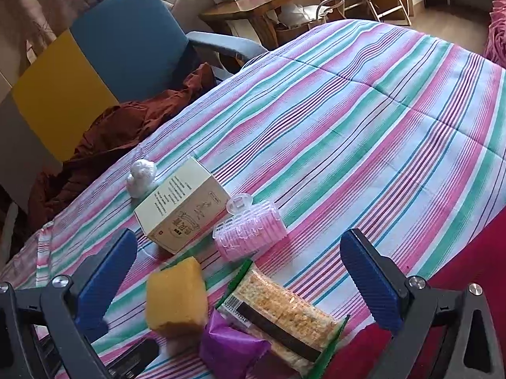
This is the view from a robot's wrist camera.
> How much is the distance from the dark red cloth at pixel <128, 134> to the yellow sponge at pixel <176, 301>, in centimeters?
46.3 cm
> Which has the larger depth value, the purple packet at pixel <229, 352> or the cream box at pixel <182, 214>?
the cream box
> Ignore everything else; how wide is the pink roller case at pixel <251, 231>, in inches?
2.5 in
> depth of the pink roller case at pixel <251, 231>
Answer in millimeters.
210 mm
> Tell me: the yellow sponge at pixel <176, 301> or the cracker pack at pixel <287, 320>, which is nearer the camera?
the cracker pack
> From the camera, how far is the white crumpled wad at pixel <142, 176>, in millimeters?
340 mm
